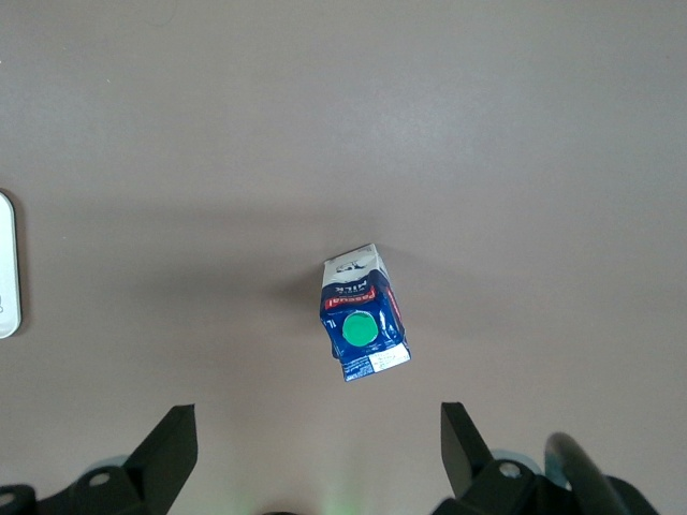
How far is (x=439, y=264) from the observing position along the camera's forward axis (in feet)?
1.934

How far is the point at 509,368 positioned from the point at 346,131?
0.423 m

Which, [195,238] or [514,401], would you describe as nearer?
[195,238]

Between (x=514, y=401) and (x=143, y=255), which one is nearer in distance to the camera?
(x=143, y=255)

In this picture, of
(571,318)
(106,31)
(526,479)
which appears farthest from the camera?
(571,318)

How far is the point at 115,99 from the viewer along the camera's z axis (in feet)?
1.768

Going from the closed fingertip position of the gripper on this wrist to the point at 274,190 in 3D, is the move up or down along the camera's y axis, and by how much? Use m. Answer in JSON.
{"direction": "up", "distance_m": 0.153}

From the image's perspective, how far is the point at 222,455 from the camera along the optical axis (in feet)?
2.166

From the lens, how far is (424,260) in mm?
588

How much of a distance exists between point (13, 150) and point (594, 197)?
792 mm

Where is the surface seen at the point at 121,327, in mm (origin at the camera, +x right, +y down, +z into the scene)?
(-332, 102, 611)

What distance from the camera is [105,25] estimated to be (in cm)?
51.9

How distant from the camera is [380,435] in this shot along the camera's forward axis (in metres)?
0.651

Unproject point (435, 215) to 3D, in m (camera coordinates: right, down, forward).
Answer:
(0.123, -0.061, 0.574)

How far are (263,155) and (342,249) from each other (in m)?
0.167

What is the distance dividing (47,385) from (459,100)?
0.734 m

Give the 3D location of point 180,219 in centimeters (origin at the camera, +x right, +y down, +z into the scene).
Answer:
(-22.9, -5.5, 57.5)

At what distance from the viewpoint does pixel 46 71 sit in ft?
1.743

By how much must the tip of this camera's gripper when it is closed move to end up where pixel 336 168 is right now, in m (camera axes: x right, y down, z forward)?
(-0.002, -0.181, 0.396)

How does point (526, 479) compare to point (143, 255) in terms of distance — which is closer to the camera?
point (526, 479)

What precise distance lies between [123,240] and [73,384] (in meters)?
0.248

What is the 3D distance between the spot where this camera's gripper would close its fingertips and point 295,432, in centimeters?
53.6

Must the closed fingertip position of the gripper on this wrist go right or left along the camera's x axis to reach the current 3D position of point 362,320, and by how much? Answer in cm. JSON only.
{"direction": "right", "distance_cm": 2.6}

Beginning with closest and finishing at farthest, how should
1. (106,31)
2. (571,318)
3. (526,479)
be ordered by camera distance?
(526,479), (106,31), (571,318)

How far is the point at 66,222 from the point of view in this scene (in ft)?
1.887

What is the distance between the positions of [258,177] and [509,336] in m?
0.429

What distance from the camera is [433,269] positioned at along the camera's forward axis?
591 mm
